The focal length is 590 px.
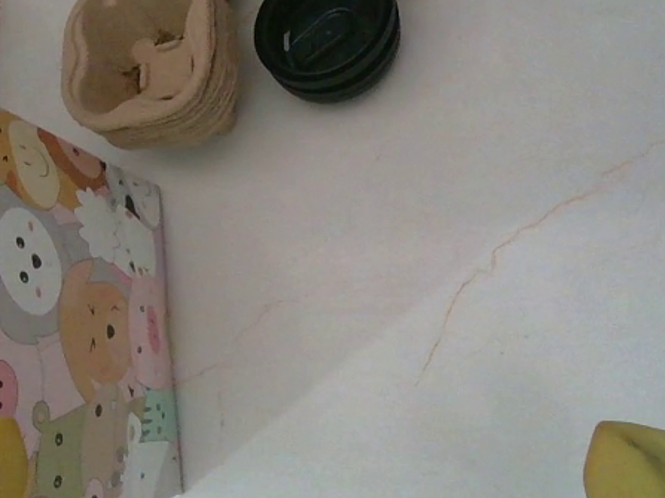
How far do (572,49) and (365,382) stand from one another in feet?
0.755

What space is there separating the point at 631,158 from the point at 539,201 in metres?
0.053

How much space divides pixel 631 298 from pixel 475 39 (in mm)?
179

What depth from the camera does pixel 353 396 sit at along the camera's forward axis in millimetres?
341

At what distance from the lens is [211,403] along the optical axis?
0.364 meters

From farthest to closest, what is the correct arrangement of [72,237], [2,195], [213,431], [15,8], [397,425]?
[15,8] > [213,431] > [397,425] > [72,237] > [2,195]

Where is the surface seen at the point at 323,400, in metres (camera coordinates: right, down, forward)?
(-0.005, 0.089, 0.345)

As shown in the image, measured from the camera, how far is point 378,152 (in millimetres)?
370

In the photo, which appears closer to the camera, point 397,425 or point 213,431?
point 397,425

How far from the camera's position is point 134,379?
1.040 ft

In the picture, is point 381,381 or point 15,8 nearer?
point 381,381

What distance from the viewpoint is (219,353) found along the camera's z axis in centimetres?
37.0

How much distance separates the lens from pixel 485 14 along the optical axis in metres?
0.370

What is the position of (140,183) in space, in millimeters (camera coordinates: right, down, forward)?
(-130, -44, 387)

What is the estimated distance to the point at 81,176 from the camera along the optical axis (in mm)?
320

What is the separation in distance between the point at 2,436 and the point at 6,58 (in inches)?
19.66

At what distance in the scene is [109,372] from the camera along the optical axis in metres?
0.295

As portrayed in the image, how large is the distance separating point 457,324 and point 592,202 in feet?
0.327

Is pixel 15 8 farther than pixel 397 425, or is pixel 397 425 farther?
pixel 15 8

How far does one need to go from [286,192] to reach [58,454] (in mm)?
204

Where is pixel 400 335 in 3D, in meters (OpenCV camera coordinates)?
(0.039, 0.050, 0.341)

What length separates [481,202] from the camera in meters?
0.345

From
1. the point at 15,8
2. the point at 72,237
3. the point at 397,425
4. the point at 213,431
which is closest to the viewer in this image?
the point at 72,237
